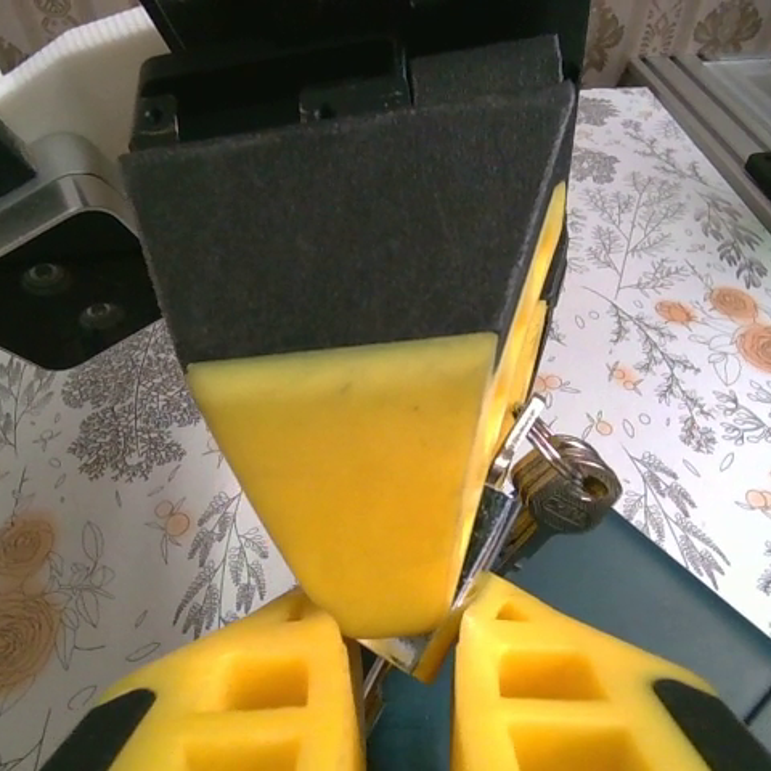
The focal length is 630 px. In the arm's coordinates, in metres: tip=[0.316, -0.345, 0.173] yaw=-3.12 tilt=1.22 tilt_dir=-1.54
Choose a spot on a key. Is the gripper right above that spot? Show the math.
Key: at (405, 652)
Going straight down, the gripper lands at: (403, 615)
Offset right in the picture ≈ 0.000 m
Offset up in the picture ≈ -0.009 m
Picture right, in the arm's axes = (cos(yaw), sin(yaw)) = (cos(-3.12), sin(-3.12)) = (-1.000, -0.022)
Picture up, in the arm's axes = (-sin(yaw), cos(yaw)) = (0.022, -1.000)
Move = offset right × picture right + offset up × picture up = 0.000 × (-1.000, -0.022) + (-0.009) × (0.022, -1.000) = (0.000, 0.009) m
Target = tip + move = (0.316, -0.345) + (0.000, 0.009) = (0.316, -0.336) m
Length of the move = √(0.000² + 0.009²) = 0.009 m
Lined up (within 0.02 m)? 0.009 < 0.02, so yes
